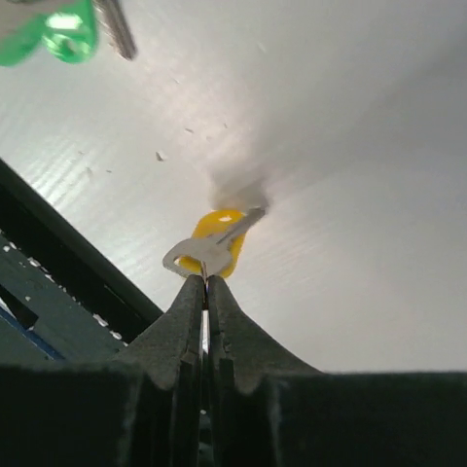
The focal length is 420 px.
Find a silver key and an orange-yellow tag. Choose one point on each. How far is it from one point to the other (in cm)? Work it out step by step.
Silver key: pixel (207, 250), depth ≈ 15.9 cm
Orange-yellow tag: pixel (219, 219), depth ≈ 18.3 cm
Offset in the image plane ≈ 1.4 cm
Depth offset = 18.3 - 15.9 = 2.4 cm
Straight-line distance = sqrt(offset in the image plane^2 + depth offset^2) = sqrt(1.4^2 + 2.4^2) = 2.8 cm
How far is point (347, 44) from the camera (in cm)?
13.9
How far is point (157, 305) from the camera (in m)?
0.240
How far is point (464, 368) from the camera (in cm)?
20.5
